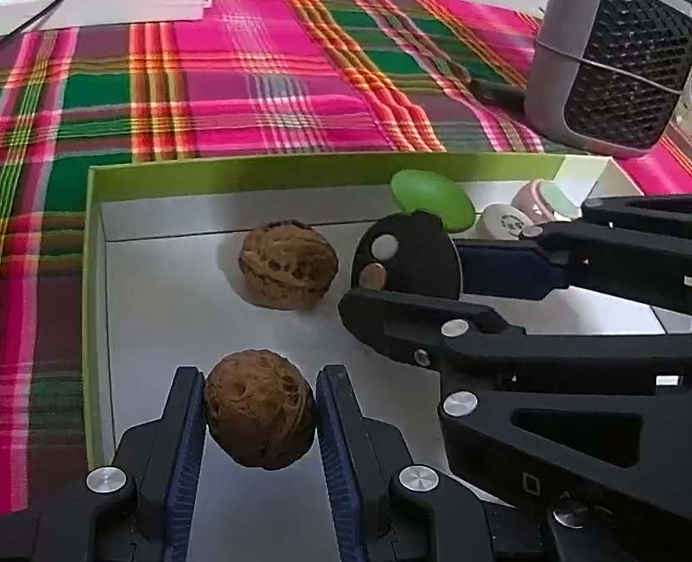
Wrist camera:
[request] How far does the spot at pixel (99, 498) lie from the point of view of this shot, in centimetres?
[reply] 6.9 centimetres.
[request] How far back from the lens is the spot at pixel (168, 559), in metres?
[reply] 0.066 metres.
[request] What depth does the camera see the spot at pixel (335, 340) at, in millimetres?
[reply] 169 millimetres.
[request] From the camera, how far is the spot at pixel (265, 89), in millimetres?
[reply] 261 millimetres.
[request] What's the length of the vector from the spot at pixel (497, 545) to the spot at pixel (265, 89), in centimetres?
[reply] 24.9 centimetres.
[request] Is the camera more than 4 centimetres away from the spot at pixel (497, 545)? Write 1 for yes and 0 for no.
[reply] 1
